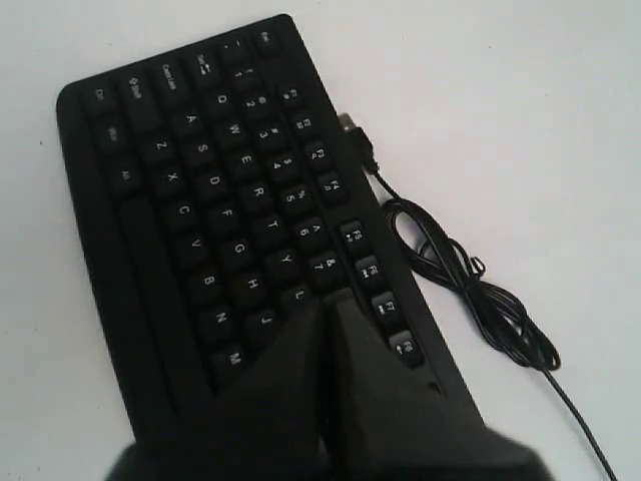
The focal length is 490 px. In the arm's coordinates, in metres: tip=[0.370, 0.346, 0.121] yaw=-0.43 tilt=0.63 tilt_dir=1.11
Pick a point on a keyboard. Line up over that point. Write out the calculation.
Keyboard: at (225, 205)
Spot straight below the gripper: (311, 358)
Error right in the picture: about -0.044 m
Error up in the picture: about 0.072 m
Picture right, in the arm's axes = (cos(yaw), sin(yaw)) = (cos(-0.43), sin(-0.43)) = (0.909, -0.417)
Picture up, in the arm's axes = (-sin(yaw), cos(yaw)) = (0.417, 0.909)
Move = error right * picture right + error up * picture up = -0.044 * (0.909, -0.417) + 0.072 * (0.417, 0.909) = (-0.010, 0.084) m
Goal = tip + move = (0.370, 0.346) + (-0.010, 0.084) = (0.360, 0.430) m
Distance to move = sqrt((-0.010)^2 + 0.084^2) = 0.085 m
Lined up before moving (within 0.02 m)? 0.085 >= 0.02, so no
